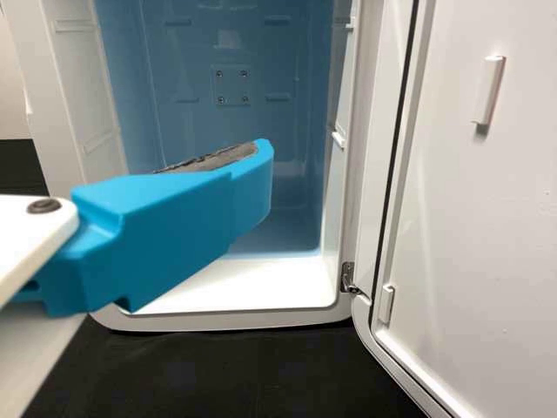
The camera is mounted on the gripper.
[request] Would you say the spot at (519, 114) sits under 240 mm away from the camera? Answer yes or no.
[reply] Yes
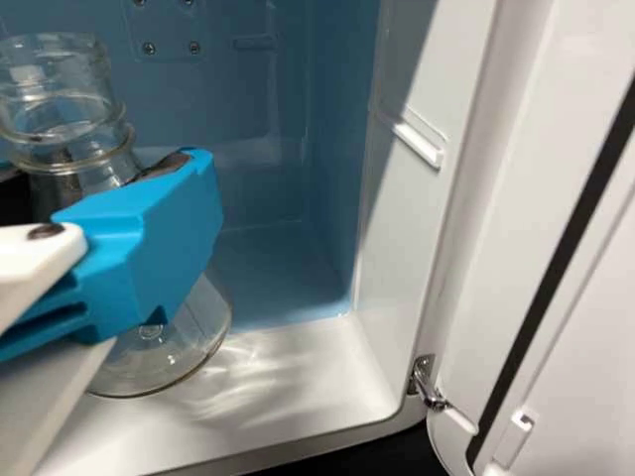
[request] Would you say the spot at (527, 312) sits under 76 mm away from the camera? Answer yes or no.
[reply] No
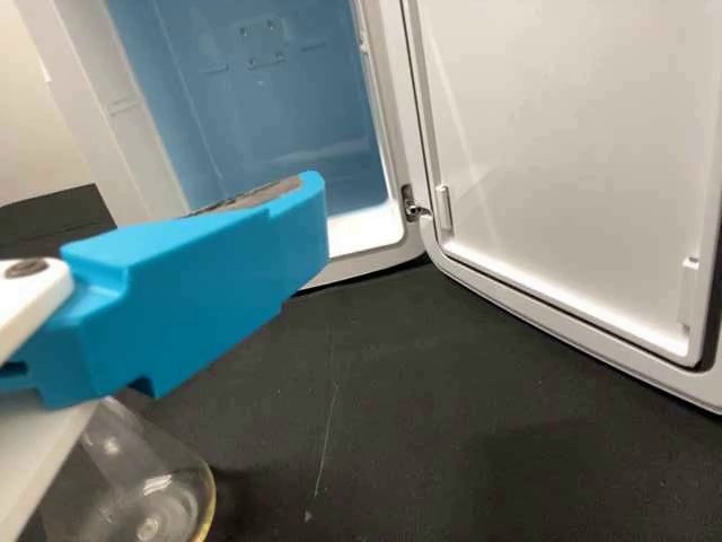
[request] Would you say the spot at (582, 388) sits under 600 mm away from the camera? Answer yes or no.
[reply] Yes
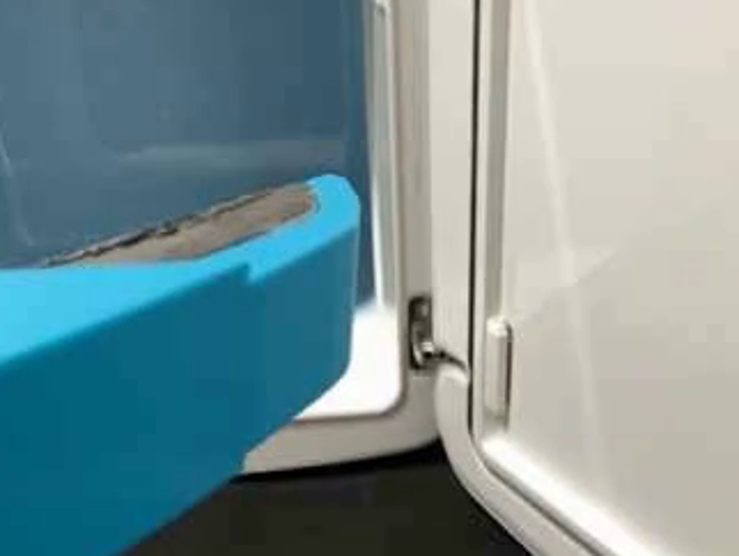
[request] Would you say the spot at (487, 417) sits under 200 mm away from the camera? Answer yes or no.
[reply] No
